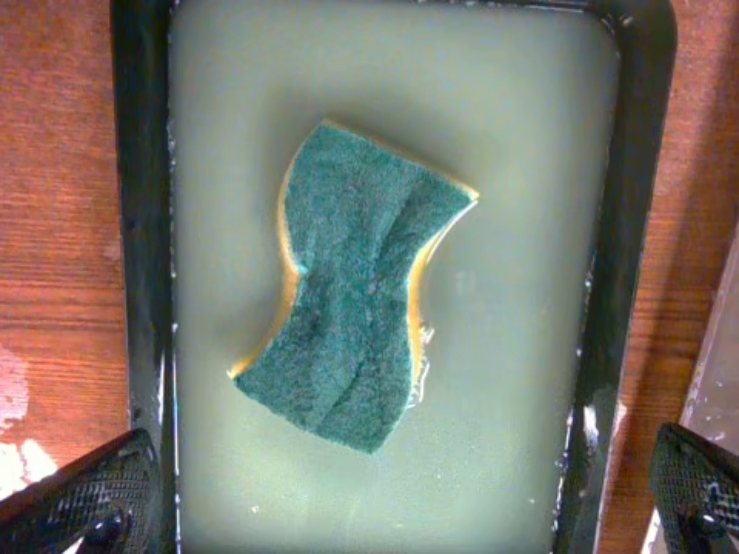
remaining gripper advance to the green sponge? Answer in cm. Round it.
10 cm along the approach axis.

How far is the small green tray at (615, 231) beyond where the jaws currently end, along the gripper axis? Answer in cm. Round it.
12 cm in the pointing direction.

With respect to the gripper, is the green sponge located on the left or on the right?
Left, no doubt.

sideways move needed to align with the small green tray? Answer in cm. Round it.
8 cm to the right.

